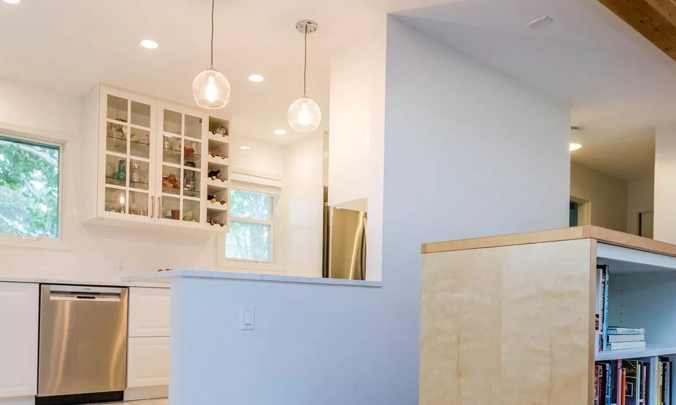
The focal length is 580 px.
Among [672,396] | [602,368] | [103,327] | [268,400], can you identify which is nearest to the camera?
[602,368]

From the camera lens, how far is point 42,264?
467cm

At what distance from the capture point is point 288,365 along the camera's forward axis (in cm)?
291

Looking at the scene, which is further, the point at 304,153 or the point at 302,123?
the point at 304,153

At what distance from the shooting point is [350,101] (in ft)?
12.7

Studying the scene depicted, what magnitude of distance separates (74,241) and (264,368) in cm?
274

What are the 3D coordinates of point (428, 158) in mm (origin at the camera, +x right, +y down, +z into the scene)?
(591, -289, 3795)

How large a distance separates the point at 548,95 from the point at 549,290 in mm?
3543

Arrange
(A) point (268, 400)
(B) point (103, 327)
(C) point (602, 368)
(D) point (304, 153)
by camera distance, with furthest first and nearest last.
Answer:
(D) point (304, 153)
(B) point (103, 327)
(A) point (268, 400)
(C) point (602, 368)

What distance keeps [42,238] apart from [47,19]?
1.83m

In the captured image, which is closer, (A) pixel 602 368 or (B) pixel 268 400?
(A) pixel 602 368

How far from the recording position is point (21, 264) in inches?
180

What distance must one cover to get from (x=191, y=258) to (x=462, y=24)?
3223mm

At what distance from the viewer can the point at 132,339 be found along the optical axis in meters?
4.47

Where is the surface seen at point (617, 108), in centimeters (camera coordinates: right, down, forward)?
(245, -82, 505)

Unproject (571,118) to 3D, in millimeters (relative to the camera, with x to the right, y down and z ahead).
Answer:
(2180, -780, 5379)

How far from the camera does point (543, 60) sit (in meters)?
4.19

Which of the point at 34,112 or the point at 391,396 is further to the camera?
the point at 34,112

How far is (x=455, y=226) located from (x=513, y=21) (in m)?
1.36

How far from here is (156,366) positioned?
15.0ft

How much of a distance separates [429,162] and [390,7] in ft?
3.24

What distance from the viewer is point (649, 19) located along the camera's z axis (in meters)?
2.91

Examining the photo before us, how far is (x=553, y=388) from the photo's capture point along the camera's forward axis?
1.65m
